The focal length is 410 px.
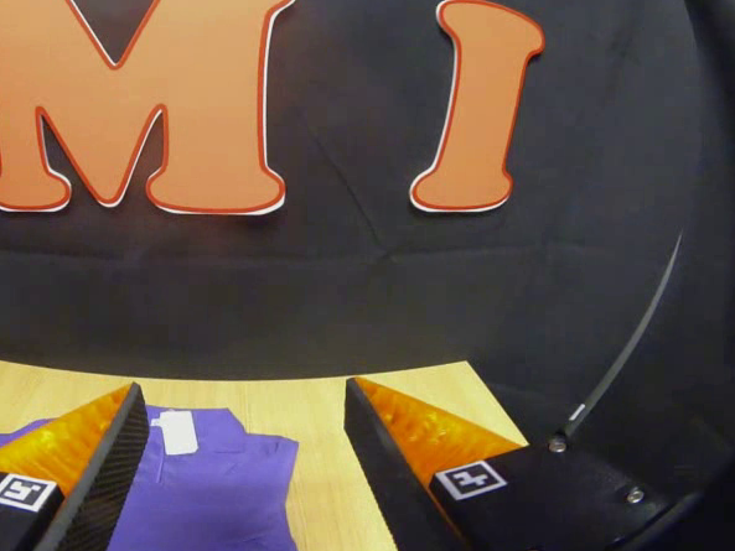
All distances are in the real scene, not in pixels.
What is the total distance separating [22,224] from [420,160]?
498 mm

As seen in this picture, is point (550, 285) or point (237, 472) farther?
point (550, 285)

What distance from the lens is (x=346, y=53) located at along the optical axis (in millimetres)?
348

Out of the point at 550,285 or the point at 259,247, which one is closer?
the point at 259,247

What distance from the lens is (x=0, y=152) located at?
0.903ft

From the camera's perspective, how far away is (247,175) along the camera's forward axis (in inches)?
15.57

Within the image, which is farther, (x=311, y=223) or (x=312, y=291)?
(x=312, y=291)

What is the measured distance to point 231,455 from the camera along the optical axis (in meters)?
0.504

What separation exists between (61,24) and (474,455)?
473 mm

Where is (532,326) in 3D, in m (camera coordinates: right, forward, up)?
(0.336, 0.742, -0.119)

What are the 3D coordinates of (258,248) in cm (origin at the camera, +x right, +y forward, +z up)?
(-13.1, 46.7, 3.7)

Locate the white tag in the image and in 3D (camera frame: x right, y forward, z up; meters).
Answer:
(177, 431), at (-0.264, 0.519, -0.283)

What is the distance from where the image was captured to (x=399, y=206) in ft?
1.597

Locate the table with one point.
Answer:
[352,500]

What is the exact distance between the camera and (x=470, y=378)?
0.781 m

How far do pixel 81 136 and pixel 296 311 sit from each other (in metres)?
0.385

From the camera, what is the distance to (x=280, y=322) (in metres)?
0.570

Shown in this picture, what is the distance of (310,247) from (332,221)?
4.8 centimetres

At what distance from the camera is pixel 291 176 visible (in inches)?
16.39
